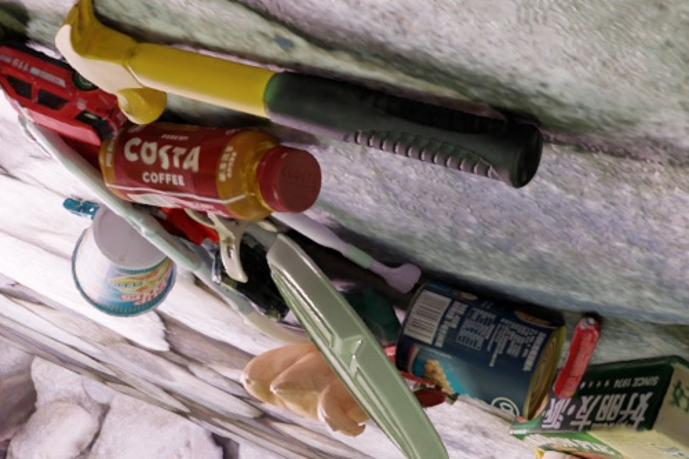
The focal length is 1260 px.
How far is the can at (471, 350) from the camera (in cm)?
94.6
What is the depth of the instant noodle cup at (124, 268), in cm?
112.5
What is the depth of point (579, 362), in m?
0.931
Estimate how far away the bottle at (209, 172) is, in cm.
83.1
